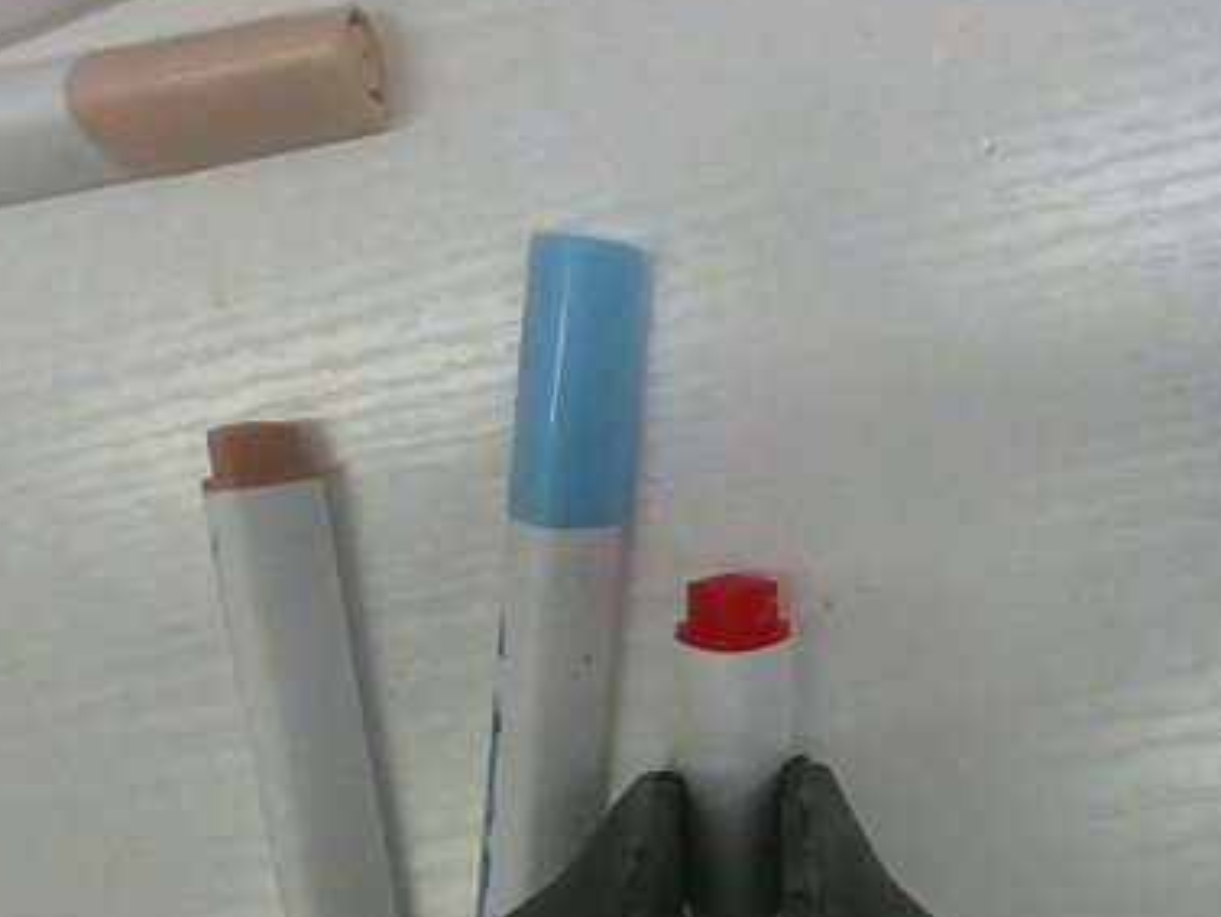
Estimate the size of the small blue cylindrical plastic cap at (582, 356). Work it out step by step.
Physical size ≈ 2.9 cm
Edges: (568, 525), (592, 241)
Size in pixels = √((592 − 568)² + (525 − 241)²) = 285 px
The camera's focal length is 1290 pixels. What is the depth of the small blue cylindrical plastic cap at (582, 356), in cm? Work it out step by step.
Distance from the camera = focal length × physical size / size in pixels = 1290 × 2.9 / 285 = 13.1 cm
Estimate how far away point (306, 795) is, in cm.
14.5
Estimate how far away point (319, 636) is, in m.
0.143
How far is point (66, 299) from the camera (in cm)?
14.1
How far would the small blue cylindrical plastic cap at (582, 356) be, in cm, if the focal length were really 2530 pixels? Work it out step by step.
Distance from the camera = focal length × physical size / size in pixels = 2530 × 2.9 / 285 = 25.7 cm
